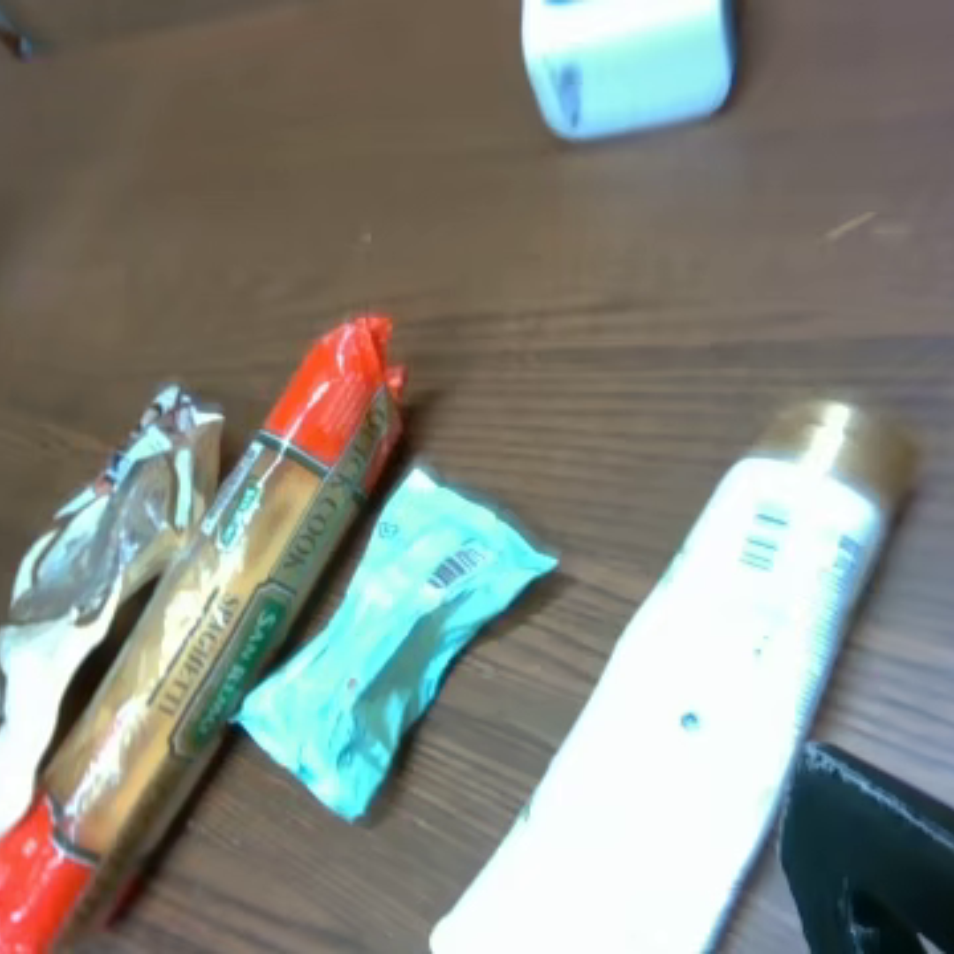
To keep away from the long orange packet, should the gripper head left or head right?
Right.
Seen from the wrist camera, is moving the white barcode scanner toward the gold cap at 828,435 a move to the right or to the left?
Right.
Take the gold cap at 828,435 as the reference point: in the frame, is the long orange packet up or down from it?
Down.
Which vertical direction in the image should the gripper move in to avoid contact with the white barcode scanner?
Down.
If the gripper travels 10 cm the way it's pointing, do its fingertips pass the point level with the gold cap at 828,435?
No.
